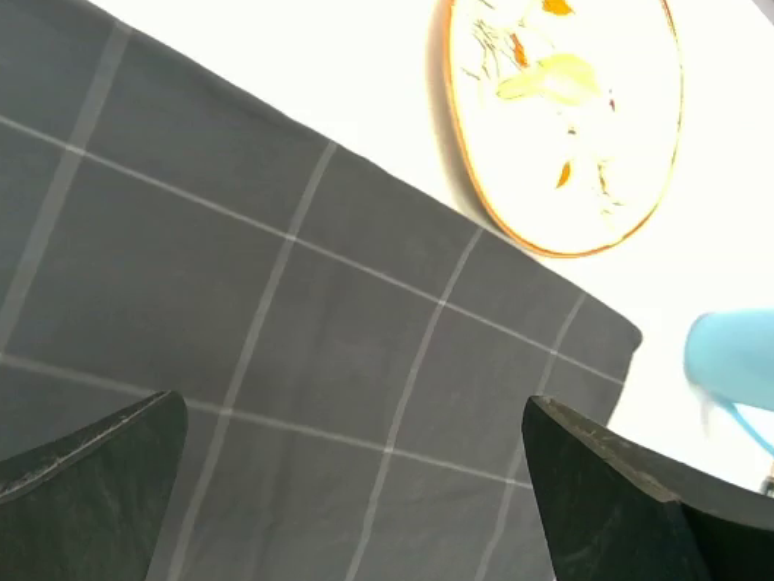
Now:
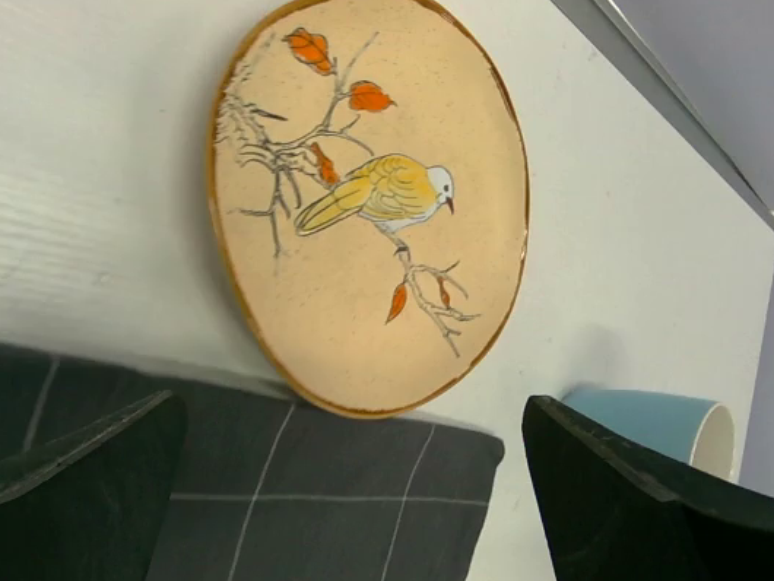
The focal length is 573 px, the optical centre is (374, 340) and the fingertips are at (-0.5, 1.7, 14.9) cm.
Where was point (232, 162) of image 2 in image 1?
[460, 29]
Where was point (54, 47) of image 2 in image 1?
out of view
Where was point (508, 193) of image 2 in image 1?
[664, 100]
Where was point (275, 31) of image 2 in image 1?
out of view
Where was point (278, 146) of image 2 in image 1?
[488, 29]
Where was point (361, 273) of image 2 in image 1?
[540, 142]
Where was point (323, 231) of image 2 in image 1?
[514, 100]
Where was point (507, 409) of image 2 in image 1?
[647, 305]
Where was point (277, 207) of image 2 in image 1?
[483, 75]
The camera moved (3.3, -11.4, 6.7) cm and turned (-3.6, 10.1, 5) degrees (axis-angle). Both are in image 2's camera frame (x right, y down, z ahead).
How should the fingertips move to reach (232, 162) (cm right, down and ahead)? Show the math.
In image 1: (460, 29)
Lens distortion: small
Without the rotation = (460, 29) rotated by (3.6, -10.1, -5) degrees = (330, -19)
Parallax in y = -19 - 162 = -181 px
Pixels from centre = -19 - 340 = -359 px
Depth = (focal length * move down - pixels from centre * move ahead) / parallax = (573 * (-11.4) - (-359) * 6.7) / (-181) = (-6532.2 - (-2405.3)) / (-181) = -4126.9 / (-181) = 22.8 cm
Right of the camera = (x - centre x) * depth / focal length = (232 - 374) * 22.8 / 573 = -5.7 cm
Down from the camera = (y - centre y) * depth / focal length = (162 - 340) * 22.8 / 573 = -7.1 cm
Offset = (right, down, depth) - fingertips = (-5.7, -7.1, 22.8) - (-0.5, 1.7, 14.9) = (-5.2, -8.8, 7.9) cm
Between the fingers? no
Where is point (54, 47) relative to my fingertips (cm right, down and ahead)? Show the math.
In image 1: out of view, so can't triangulate
Depth: about 19.2 cm
Right of the camera: about -10.9 cm
Down from the camera: about -10.0 cm
Offset = (right, down, depth) - fingertips = (-10.9, -10.0, 19.2) - (-0.5, 1.7, 14.9) = (-10.4, -11.7, 4.3) cm
Between the fingers? no
